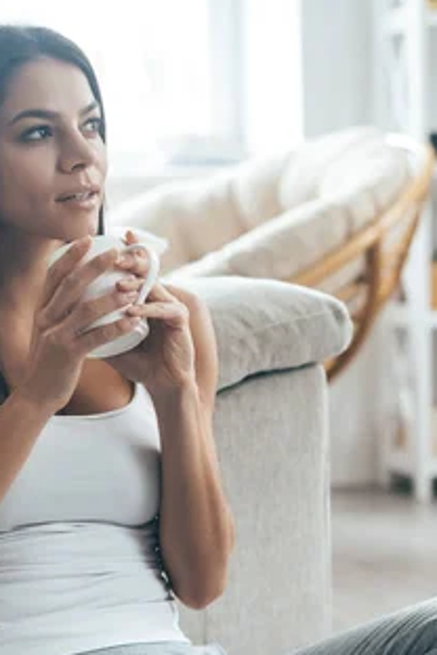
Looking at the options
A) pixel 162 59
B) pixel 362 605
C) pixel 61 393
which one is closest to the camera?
pixel 61 393

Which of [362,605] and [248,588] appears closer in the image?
[248,588]

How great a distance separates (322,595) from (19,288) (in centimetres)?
72

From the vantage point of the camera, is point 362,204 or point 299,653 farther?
point 362,204

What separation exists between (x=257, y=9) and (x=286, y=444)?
9.20 feet

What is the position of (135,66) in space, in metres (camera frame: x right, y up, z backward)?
(-0.24, 0.75, -4.71)

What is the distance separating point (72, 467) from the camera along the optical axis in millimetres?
1482

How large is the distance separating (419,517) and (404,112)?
1099 mm

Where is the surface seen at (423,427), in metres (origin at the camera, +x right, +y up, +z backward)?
(0.52, -0.25, -4.19)

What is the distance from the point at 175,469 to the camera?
153cm

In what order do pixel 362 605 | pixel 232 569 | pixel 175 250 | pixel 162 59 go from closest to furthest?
pixel 232 569, pixel 362 605, pixel 175 250, pixel 162 59

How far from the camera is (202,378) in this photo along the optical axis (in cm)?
164

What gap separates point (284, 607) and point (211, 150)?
2617 millimetres

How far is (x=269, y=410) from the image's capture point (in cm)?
205

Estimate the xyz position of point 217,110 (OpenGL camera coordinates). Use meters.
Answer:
(0.00, 0.63, -4.78)

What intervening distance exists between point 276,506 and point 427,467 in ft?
7.21

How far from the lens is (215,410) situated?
202 centimetres

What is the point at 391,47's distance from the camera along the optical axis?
4.40 metres

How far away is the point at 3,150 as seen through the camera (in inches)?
58.3

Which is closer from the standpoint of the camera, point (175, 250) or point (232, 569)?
point (232, 569)

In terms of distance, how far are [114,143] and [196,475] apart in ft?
10.8

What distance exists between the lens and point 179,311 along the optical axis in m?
1.48

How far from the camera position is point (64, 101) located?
1497 millimetres
